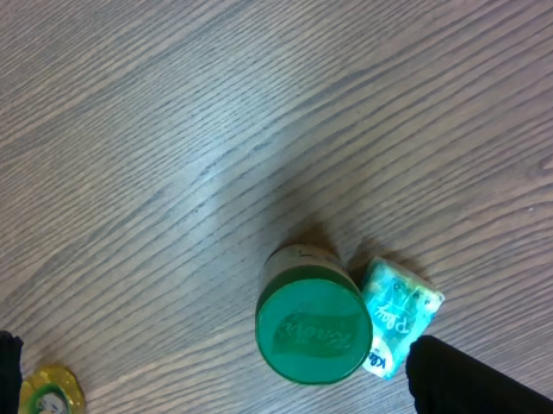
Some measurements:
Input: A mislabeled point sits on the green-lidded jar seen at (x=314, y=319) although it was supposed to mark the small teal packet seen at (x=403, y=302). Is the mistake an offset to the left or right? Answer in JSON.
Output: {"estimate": "left"}
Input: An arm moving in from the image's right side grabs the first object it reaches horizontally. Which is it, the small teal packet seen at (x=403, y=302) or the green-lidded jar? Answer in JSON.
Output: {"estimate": "the small teal packet"}
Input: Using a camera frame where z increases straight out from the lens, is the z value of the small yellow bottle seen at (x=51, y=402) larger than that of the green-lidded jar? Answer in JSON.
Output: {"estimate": "yes"}
